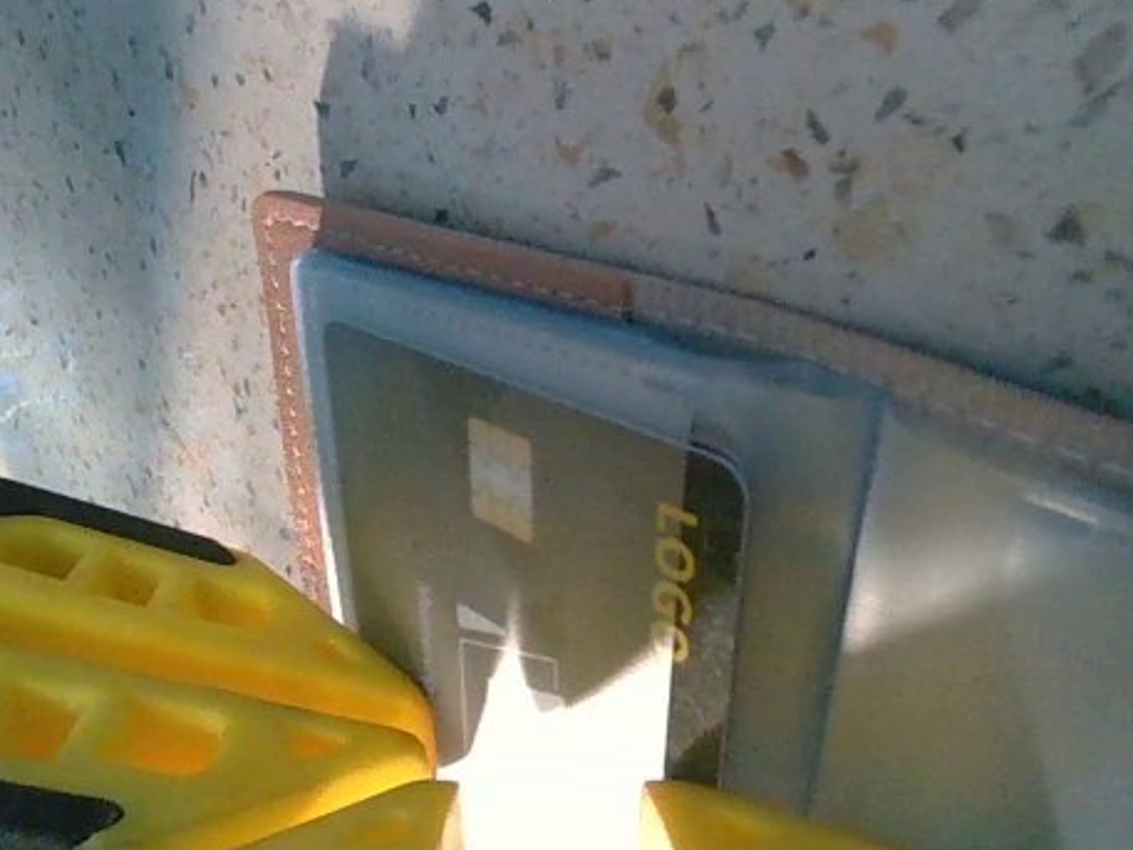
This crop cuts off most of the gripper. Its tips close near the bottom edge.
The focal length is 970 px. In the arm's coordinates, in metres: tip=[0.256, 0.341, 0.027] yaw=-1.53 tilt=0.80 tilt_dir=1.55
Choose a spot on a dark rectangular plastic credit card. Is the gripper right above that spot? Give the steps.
Dark rectangular plastic credit card: at (536, 521)
Spot straight below the gripper: (606, 790)
Gap right in the image ≈ -0.008 m
Gap up in the image ≈ 0.027 m
Image right, in the arm's axes = (cos(yaw), sin(yaw)) = (cos(-1.53), sin(-1.53)) = (0.041, -0.999)
Image up, in the arm's axes = (-sin(yaw), cos(yaw)) = (0.999, 0.041)
Move = gap right × image right + gap up × image up = -0.008 × (0.041, -0.999) + 0.027 × (0.999, 0.041) = (0.027, 0.009) m
New position = tip + move = (0.256, 0.341) + (0.027, 0.009) = (0.283, 0.350) m
Length of the move = √(0.027² + 0.009²) = 0.028 m
Lined up (within 0.02 m)? 0.028 ≥ 0.02, so no
